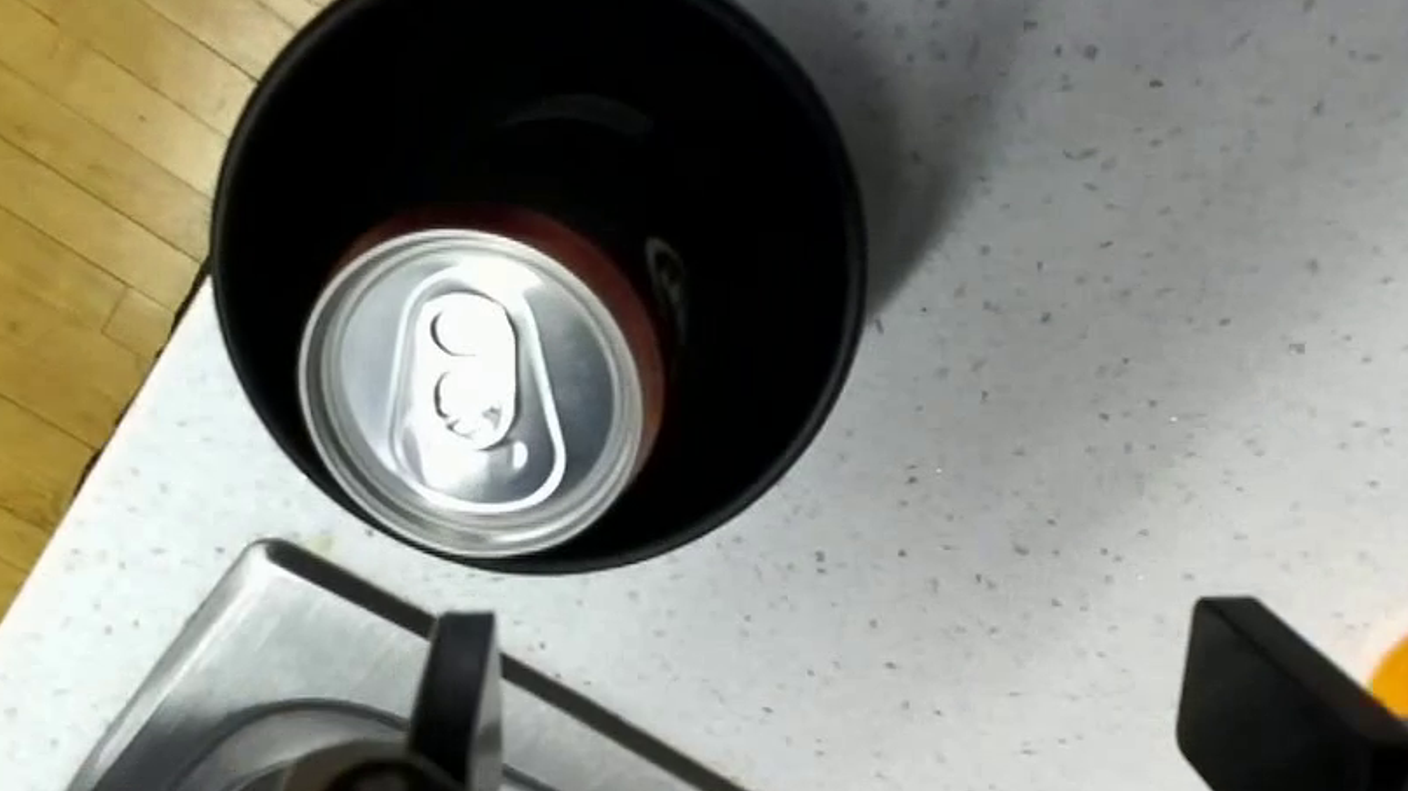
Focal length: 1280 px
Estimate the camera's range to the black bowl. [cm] 25.5 cm
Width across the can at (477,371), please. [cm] 5.8 cm
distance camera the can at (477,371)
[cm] 19.3 cm
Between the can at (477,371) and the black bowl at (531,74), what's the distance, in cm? 9.2 cm
